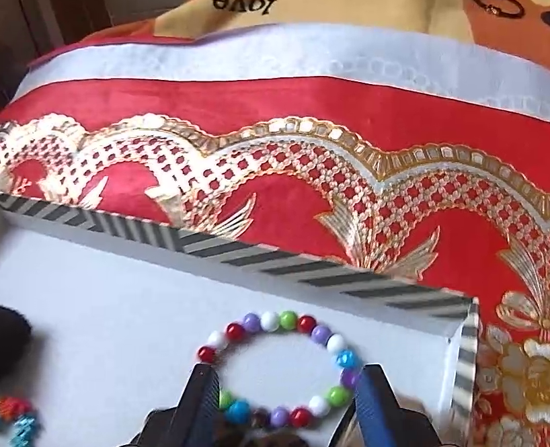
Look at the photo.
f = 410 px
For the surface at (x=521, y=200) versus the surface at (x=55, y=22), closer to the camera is the surface at (x=521, y=200).
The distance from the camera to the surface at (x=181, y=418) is 8.8cm.
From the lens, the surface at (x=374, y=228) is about 22.6cm away.
